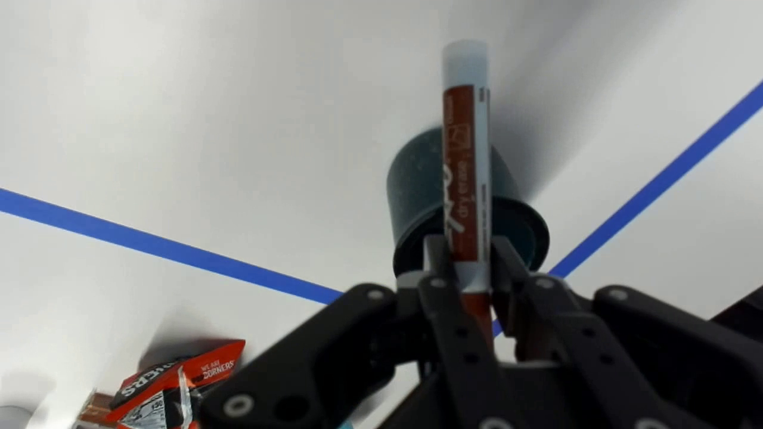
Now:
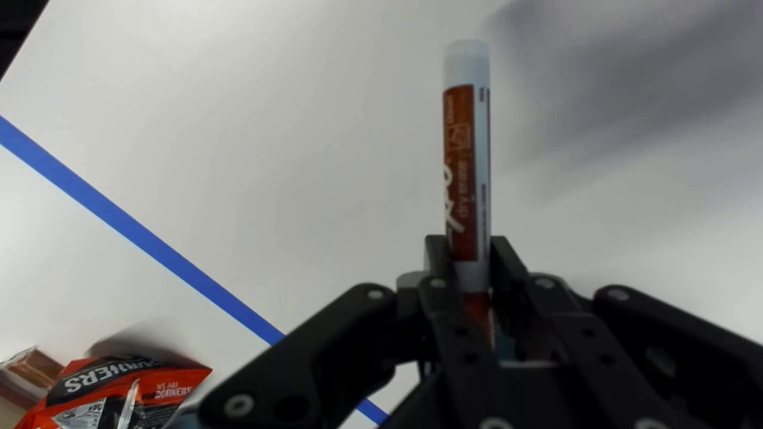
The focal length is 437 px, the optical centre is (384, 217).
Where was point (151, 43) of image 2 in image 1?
[31, 43]
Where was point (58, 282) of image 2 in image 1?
[79, 314]
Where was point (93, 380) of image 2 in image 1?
[144, 382]
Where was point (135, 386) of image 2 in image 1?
[181, 374]
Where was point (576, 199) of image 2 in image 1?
[438, 17]
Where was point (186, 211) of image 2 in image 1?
[141, 191]
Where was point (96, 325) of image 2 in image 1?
[130, 341]
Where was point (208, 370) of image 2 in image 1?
[242, 342]
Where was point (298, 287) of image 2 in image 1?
[268, 221]
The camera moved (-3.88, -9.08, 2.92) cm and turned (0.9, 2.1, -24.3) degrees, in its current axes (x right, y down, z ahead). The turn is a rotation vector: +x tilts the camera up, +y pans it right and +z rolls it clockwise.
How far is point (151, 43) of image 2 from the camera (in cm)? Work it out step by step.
Match in image 1: (31, 43)
Lens distortion: small
Corrected for the turn = (31, 43) rotated by (-0.9, -2.1, 24.3) degrees = (112, -89)
Parallax in y = -89 - 43 = -132 px
Pixels from centre = -89 - 217 = -306 px
Depth = (focal length · move down - pixels from centre · move ahead) / parallax = (437 · (-9.08) - (-306) · 2.92) / (-132) = (-3967.96 - (-893.52)) / (-132) = -3074.44 / (-132) = 23.3 cm
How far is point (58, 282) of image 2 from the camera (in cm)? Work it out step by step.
Match in image 1: (79, 314)
Lens distortion: small
Corrected for the turn = (79, 314) rotated by (-0.9, -2.1, 24.3) degrees = (40, 182)
Parallax in y = 182 - 282 = -100 px
Pixels from centre = 182 - 217 = -35 px
Depth = (focal length · move down - pixels from centre · move ahead) / parallax = (437 · (-9.08) - (-35) · 2.92) / (-100) = (-3967.96 - (-102.2)) / (-100) = -3865.76 / (-100) = 38.7 cm
